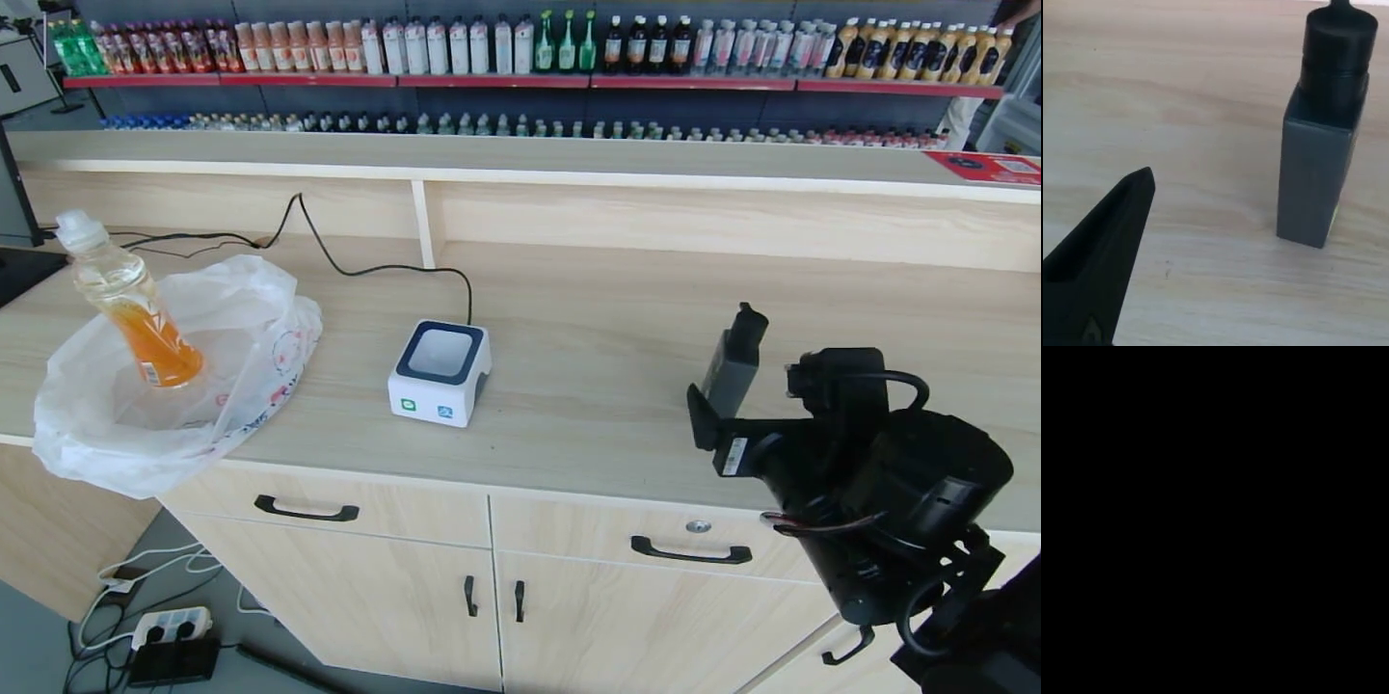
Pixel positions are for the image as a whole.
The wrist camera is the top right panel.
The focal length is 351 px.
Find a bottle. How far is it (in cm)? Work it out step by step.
Location: (1323, 150)
Edges: (1285, 113), (1357, 129)
Apparent span = sqrt((1357 - 1285)^2 + (129 - 113)^2) = 74 px
Actual span: about 3.3 cm
Depth = focal length * actual span / apparent span = 351 * 3.3 / 74 = 15.7 cm
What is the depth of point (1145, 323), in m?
0.19
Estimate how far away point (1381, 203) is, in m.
0.24
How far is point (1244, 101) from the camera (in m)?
0.31
